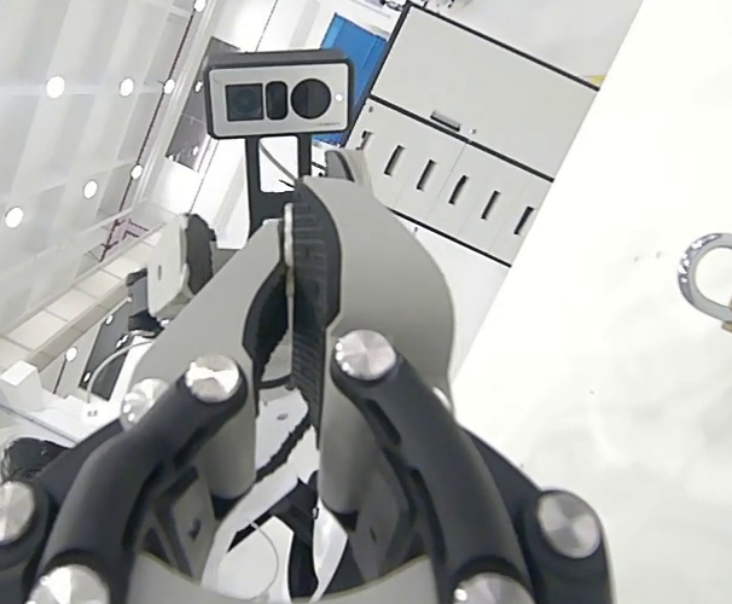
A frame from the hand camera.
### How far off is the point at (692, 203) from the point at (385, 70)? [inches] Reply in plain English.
A string stretched from the point at (385, 70) to the point at (692, 203) would measure 68.7 in.

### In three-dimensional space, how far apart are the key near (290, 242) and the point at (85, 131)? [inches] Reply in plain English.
The distance separating the key near (290, 242) and the point at (85, 131) is roughly 233.5 in.

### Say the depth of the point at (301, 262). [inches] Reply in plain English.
Along the camera's viewing axis, the point at (301, 262) is 4.6 in out.

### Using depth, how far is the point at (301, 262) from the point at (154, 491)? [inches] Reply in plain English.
From the point at (301, 262) to the point at (154, 491) it is 2.1 in.

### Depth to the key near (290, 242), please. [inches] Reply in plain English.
Looking through the camera, the key near (290, 242) is about 4.7 in away.

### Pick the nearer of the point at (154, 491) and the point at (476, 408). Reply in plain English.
Between the point at (476, 408) and the point at (154, 491), the nearer to the camera turns out to be the point at (154, 491).

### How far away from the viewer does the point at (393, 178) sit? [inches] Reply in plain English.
The picture puts the point at (393, 178) at a depth of 80.0 in.

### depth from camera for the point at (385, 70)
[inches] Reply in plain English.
As far as I can tell, the point at (385, 70) is 77.5 in from the camera.

